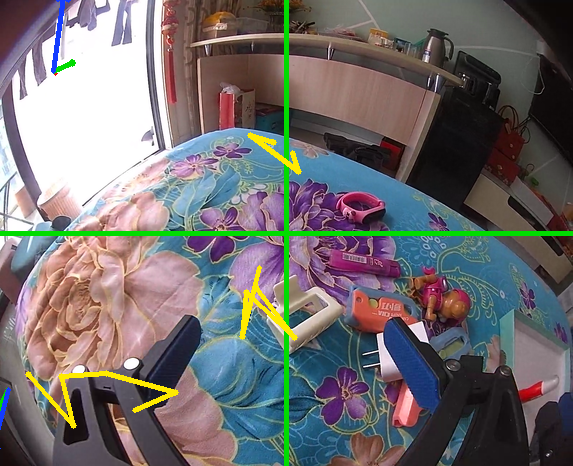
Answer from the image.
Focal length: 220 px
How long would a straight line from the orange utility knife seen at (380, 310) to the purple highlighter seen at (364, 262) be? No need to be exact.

6 cm

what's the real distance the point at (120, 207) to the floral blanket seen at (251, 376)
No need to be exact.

27 cm

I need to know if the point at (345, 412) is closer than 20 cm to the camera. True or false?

true

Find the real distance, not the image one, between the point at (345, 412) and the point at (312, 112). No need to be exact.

154 cm

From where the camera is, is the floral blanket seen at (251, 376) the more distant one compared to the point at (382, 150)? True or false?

false

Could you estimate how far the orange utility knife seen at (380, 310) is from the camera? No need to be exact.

18 cm

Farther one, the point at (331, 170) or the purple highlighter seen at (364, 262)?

the point at (331, 170)

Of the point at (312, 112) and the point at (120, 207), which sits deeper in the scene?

the point at (312, 112)

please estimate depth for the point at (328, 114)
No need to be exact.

122 cm

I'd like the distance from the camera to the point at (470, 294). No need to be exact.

22 cm

